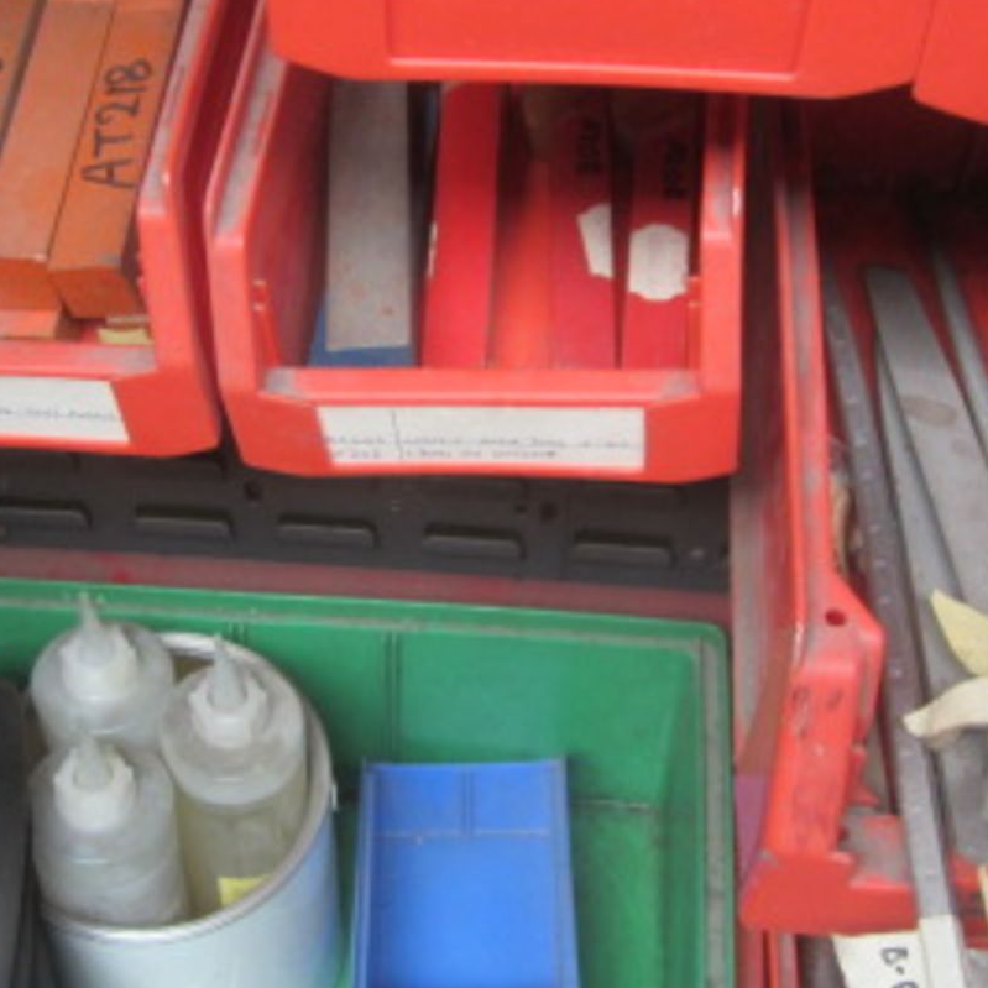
[request] Tell me how wide the white plastic squeeze bottle at [235, 775] is. Give it in inches.
[reply] 2.3 inches.
[request] Please estimate how far the white plastic squeeze bottle at [235, 775] lies from the metal rod at [914, 763]. Give it in inches.
[reply] 12.8 inches.
[request] How far from the camera would you say the metal rod at [914, 763] is in inches?
[reply] 29.1 inches.
